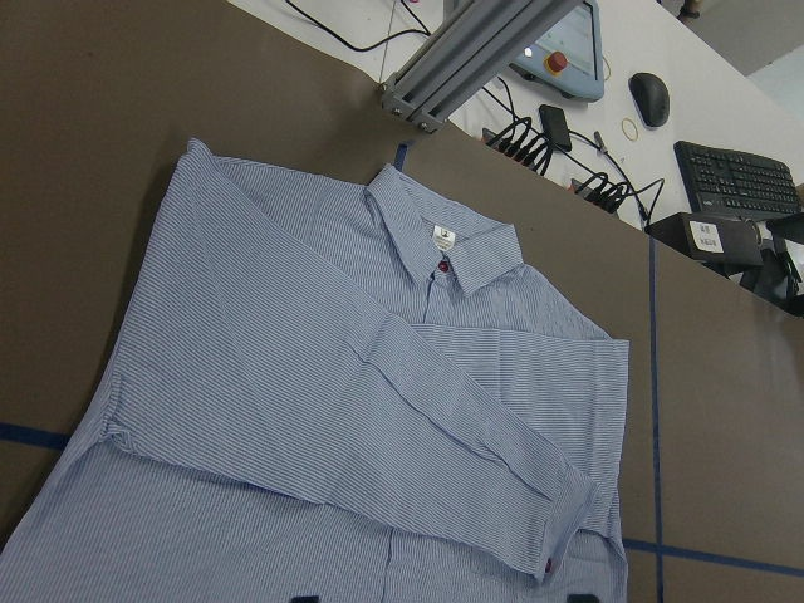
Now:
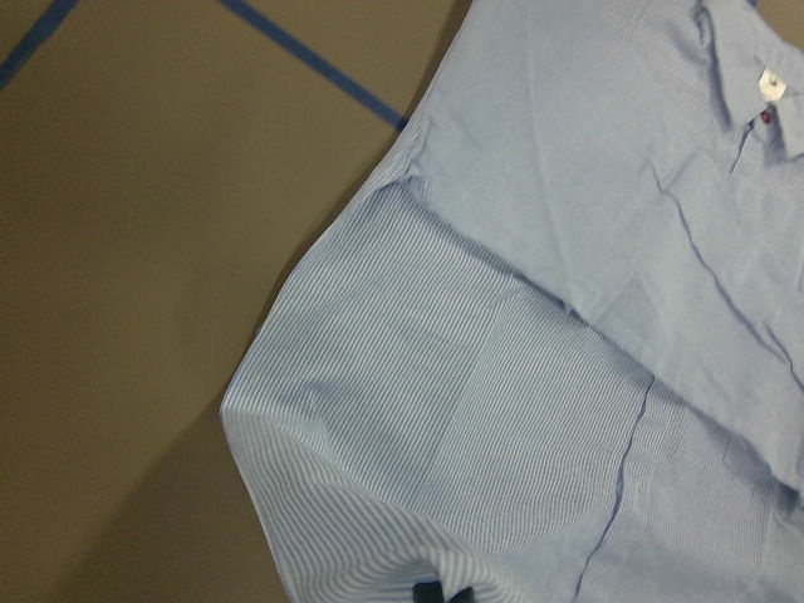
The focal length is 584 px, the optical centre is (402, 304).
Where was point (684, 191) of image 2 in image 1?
[383, 355]
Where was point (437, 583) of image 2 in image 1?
out of view
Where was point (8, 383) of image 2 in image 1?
out of view
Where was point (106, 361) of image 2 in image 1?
out of view
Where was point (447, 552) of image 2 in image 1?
out of view
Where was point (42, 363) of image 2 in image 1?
out of view
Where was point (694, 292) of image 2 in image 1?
[411, 439]
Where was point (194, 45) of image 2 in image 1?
out of view
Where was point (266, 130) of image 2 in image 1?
out of view
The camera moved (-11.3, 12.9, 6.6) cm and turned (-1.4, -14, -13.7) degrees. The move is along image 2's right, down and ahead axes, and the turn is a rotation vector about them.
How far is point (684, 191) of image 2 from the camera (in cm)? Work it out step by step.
In image 1: (383, 355)
Lens distortion: small
Without the rotation = (383, 355) rotated by (1.4, 14, 13.7) degrees = (516, 353)
Shift in x = 516 − 684 = -168 px
Pixels from centre = 516 − 402 = 114 px
Depth = (focal length × move right − pixels from centre × move ahead) ÷ shift = (584 × (-11.3) − 114 × 6.6) ÷ (-168) = (-6599.2 − 752.4) ÷ (-168) = -7351.6 ÷ (-168) = 43.8 cm
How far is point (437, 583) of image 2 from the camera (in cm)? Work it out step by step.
In image 1: out of view, so can't triangulate
Estimated depth ≈ 16.5 cm
